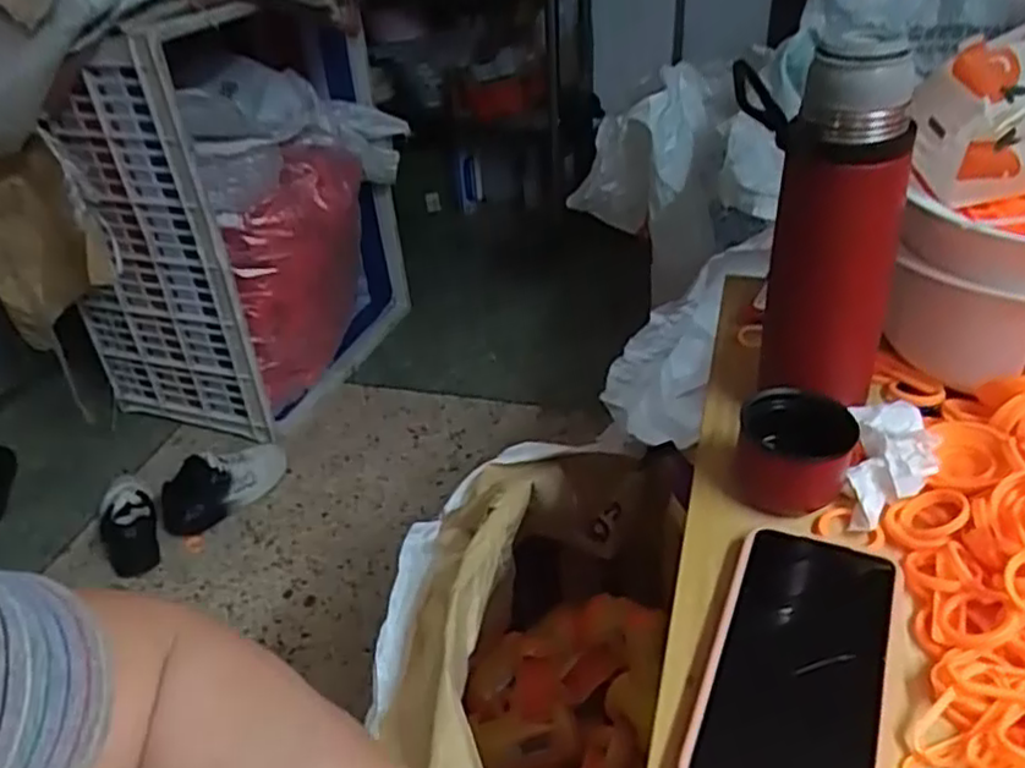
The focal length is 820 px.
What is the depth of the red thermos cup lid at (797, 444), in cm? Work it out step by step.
Opposite edges: (793, 388), (793, 517)
Actual span ≈ 7.5 cm
Span in pixels = 517 - 388 = 129 px
Depth = focal length × actual span / span in pixels = 820 × 7.5 / 129 = 47.7 cm
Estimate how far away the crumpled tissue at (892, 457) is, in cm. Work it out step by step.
Opposite edges: (874, 404), (874, 529)
Actual span ≈ 7.3 cm
Span in pixels = 529 - 404 = 125 px
Depth = focal length × actual span / span in pixels = 820 × 7.3 / 125 = 47.9 cm
